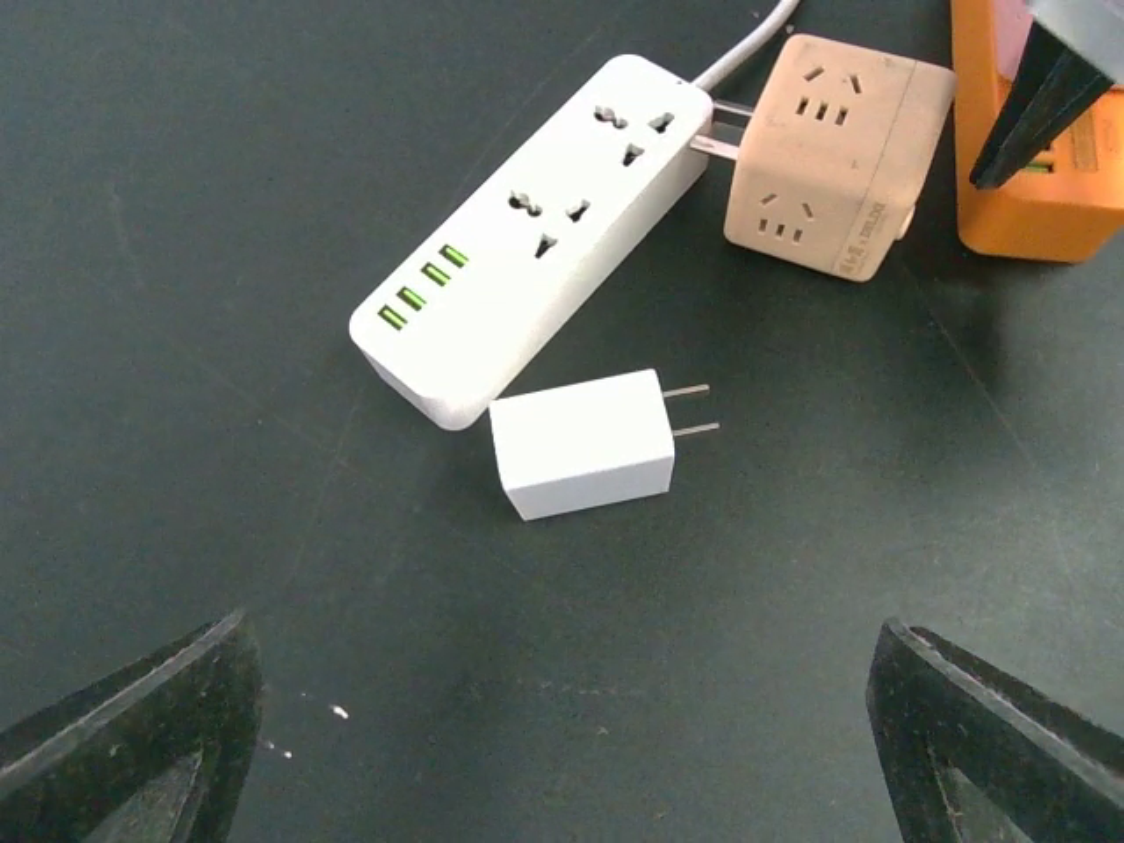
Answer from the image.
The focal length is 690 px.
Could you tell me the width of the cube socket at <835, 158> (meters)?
~0.057 meters
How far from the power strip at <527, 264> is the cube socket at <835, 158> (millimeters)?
~105 millimeters
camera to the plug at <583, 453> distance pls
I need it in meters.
~0.197 meters
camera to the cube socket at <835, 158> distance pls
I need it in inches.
~8.4 inches
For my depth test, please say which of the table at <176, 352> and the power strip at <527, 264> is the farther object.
the table
